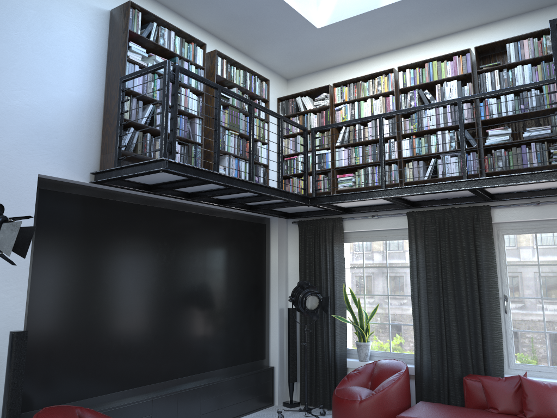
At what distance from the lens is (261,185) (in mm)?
4825

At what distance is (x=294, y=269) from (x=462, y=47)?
139 inches

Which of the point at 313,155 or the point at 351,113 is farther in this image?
the point at 351,113

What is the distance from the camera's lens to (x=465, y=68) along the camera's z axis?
5446 mm

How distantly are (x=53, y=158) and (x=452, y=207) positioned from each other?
4.13 metres

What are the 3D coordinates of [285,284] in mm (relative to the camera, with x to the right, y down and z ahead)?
(101, 1300, 6619)

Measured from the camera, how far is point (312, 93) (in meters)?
6.72

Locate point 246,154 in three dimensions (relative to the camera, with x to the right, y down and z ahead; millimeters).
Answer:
(-388, -417, 5777)

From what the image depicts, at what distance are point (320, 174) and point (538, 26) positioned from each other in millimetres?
2992

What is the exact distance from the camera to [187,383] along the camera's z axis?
513 cm

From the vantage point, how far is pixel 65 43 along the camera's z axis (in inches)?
166

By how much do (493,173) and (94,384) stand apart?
4.44m

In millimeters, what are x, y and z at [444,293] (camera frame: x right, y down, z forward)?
(1856, 1154, 5382)

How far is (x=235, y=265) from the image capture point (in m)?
5.97

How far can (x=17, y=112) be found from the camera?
3.82 m

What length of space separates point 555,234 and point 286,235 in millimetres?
3273

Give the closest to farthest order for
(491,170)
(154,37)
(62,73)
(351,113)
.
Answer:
(62,73), (154,37), (491,170), (351,113)

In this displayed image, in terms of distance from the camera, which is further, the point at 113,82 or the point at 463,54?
the point at 463,54

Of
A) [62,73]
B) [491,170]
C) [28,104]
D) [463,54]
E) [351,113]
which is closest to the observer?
[28,104]

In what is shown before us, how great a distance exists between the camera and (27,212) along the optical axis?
12.5ft

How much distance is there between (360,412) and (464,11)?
14.5 feet

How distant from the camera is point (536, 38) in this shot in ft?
16.6
